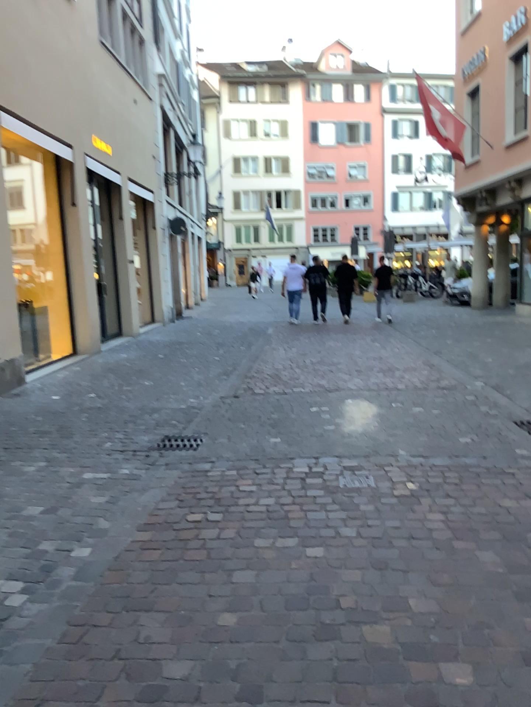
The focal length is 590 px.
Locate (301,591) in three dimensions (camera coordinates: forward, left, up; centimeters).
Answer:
(243, -15, -102)

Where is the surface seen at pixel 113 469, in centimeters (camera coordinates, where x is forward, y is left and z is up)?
(423, 109, -90)

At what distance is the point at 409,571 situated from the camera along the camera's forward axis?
254 cm

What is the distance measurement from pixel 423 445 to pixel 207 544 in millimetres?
2111

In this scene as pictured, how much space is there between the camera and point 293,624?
2.20 metres

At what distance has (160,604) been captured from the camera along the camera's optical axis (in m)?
2.40

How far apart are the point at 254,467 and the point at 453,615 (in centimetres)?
210

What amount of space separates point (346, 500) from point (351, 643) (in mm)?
1346

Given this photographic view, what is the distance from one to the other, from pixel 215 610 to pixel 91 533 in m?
1.11

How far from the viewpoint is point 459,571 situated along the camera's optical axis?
2521 mm

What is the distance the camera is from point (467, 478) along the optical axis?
367cm

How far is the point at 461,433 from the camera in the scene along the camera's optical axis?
4641mm

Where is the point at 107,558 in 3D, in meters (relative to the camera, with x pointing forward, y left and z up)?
(2.86, 0.76, -1.04)

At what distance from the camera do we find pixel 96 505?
3549 mm

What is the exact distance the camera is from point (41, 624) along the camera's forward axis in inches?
91.0

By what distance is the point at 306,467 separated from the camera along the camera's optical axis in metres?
4.06
